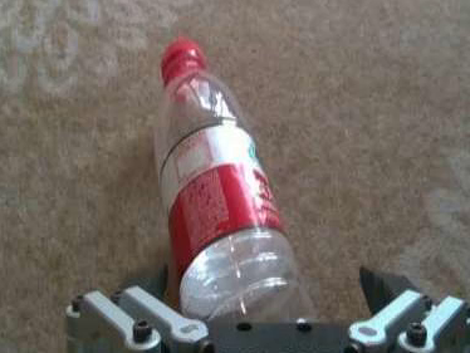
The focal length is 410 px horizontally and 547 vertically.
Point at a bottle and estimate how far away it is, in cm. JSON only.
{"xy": [234, 259], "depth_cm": 19.1}
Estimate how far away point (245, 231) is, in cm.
19.8
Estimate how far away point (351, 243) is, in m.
0.265
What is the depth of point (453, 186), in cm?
29.9
